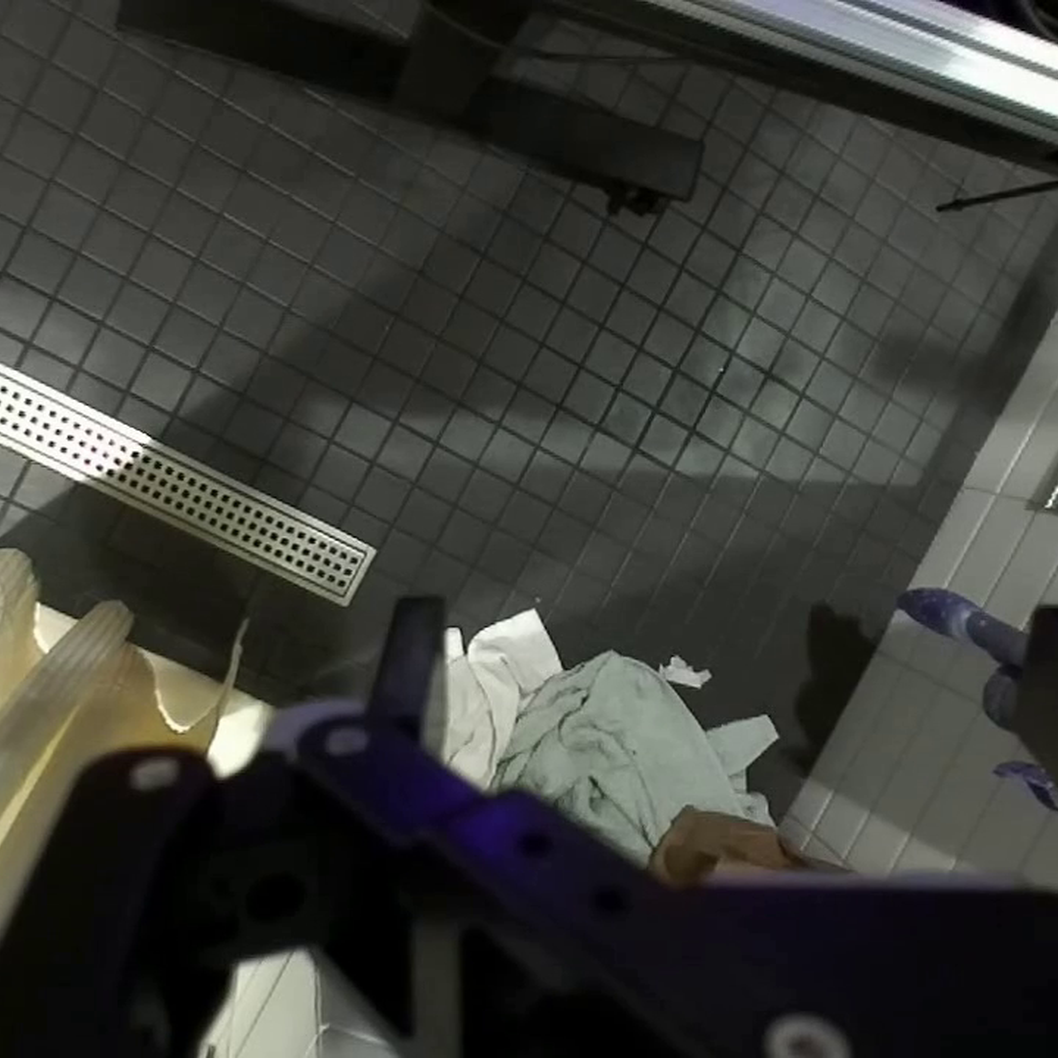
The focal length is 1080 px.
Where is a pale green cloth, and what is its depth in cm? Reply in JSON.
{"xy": [616, 758], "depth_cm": 128.4}
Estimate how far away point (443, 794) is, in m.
0.104
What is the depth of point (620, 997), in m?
0.074
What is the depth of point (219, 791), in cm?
10.7
